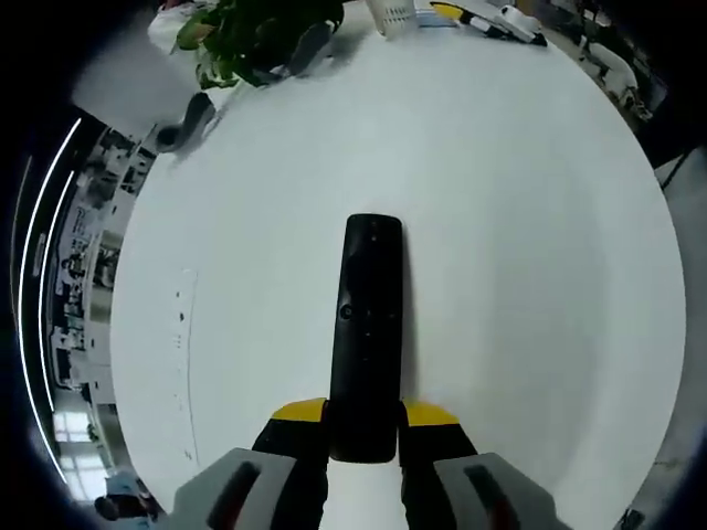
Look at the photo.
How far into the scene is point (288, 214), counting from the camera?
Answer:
Maybe 194 mm.
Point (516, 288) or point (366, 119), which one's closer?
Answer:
Point (516, 288) is closest.
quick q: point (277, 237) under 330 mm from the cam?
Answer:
Yes
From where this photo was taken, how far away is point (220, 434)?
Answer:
The camera is 176 mm from point (220, 434).
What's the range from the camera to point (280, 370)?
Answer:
Somewhere near 168 mm.
